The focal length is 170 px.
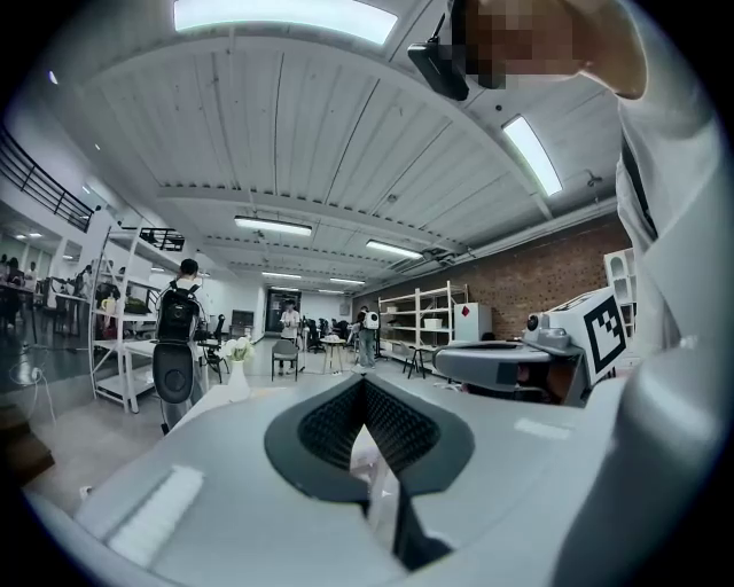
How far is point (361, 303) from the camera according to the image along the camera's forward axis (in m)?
5.748

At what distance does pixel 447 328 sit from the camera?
3474mm

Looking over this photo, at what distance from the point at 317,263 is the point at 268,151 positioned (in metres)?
3.615

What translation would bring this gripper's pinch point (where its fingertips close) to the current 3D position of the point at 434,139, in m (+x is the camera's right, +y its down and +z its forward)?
(0.740, -1.589, 1.236)

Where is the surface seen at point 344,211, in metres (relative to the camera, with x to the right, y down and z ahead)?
(-0.258, -1.250, 2.609)

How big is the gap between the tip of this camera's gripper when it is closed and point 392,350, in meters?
5.194

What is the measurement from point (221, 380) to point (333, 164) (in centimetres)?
378.5

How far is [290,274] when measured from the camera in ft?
16.658

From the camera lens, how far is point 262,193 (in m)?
2.143

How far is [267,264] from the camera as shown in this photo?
5.036 meters

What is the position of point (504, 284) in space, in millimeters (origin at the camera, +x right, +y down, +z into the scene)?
(2797, -88, 2796)

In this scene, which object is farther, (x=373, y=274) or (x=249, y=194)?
(x=373, y=274)

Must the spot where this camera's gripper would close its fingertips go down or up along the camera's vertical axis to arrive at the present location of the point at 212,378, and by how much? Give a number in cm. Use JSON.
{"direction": "down", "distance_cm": 152.8}

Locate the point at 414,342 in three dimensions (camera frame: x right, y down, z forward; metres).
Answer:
(1.452, 1.431, 4.422)

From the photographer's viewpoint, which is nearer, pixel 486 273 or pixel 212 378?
pixel 212 378

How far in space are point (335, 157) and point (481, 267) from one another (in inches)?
137.74

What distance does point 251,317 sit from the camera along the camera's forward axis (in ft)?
16.154

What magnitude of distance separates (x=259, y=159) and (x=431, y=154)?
77.98 inches

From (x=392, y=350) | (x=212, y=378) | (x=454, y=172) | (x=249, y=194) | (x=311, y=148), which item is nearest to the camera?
(x=311, y=148)

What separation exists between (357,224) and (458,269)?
9.024 feet

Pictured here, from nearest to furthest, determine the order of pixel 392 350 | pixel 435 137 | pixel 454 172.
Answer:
pixel 435 137
pixel 454 172
pixel 392 350

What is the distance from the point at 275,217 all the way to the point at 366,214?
1593 millimetres

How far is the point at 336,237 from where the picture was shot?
3.620m

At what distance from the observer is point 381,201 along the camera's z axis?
243.7cm

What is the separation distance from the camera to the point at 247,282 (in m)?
4.920

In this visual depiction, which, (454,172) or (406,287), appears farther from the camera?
(406,287)

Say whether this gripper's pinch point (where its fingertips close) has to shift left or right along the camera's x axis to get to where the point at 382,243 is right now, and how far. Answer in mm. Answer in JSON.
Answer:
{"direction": "right", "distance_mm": 387}
